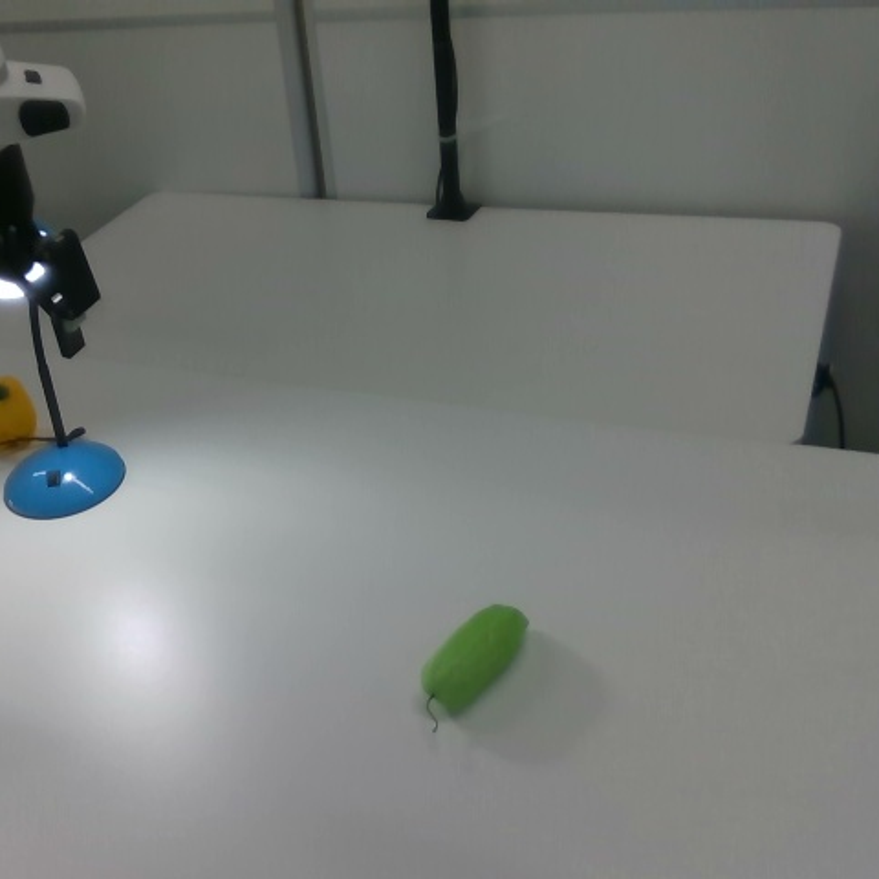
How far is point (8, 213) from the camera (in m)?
0.78
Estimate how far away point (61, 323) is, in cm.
83.2
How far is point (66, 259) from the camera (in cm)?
79.1
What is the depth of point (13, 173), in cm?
77.1
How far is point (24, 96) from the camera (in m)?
0.73
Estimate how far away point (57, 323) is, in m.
0.83
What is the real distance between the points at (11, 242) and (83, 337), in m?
0.09
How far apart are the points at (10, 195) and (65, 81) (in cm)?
8.6
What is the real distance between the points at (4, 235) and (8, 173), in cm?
4.8
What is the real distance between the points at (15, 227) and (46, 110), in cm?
8.8
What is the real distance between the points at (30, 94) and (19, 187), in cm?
7.1
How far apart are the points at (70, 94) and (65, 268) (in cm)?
11.9
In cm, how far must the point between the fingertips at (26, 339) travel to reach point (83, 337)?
5.8
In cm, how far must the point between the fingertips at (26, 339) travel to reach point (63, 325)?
6.0
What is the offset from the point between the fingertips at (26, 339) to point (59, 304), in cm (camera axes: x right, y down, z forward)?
4.0, -2.0, -5.8
